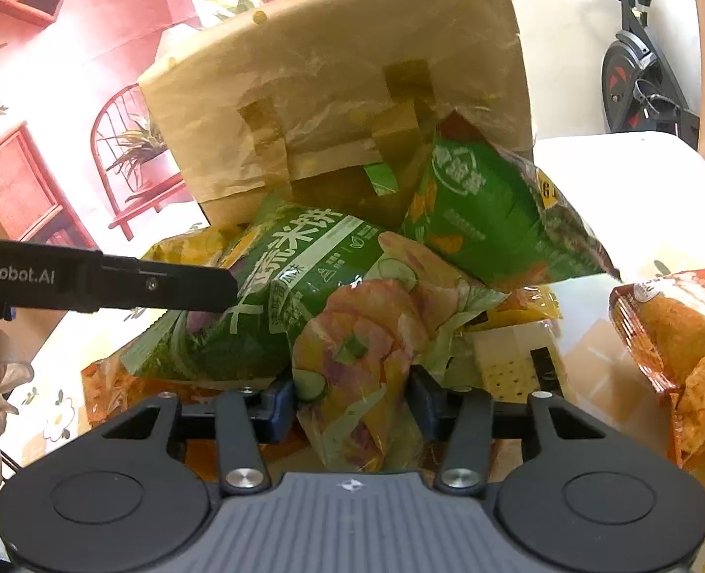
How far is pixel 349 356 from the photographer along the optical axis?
116 mm

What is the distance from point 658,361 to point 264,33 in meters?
0.287

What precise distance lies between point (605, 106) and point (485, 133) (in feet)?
4.758

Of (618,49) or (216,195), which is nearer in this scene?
(216,195)

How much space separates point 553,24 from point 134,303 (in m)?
1.673

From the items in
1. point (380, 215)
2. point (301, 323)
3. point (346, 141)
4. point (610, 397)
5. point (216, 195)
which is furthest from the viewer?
point (216, 195)

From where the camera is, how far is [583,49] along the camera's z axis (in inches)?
41.58

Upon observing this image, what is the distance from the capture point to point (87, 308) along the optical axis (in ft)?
0.281

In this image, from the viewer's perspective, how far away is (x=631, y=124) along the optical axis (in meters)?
0.916

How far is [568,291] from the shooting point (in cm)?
21.6

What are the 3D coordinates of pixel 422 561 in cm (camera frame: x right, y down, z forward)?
(0.9, 3.7, 3.8)

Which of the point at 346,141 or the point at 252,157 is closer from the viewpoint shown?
the point at 346,141

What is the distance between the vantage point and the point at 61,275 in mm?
75

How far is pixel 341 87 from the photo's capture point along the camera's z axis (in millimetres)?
207

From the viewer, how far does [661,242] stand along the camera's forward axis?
21.3 cm

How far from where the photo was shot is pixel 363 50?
0.186 metres

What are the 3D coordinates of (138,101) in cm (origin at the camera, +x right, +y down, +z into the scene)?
(-63.2, -54.3, 84.6)

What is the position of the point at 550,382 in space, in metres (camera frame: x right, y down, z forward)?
(0.097, 0.047, 0.157)

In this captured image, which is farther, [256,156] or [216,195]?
[216,195]

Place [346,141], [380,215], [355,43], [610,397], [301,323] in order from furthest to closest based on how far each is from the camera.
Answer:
[380,215], [346,141], [355,43], [610,397], [301,323]

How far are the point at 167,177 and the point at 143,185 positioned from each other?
0.270 feet

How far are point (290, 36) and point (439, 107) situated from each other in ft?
0.341

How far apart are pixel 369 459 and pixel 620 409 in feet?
0.457
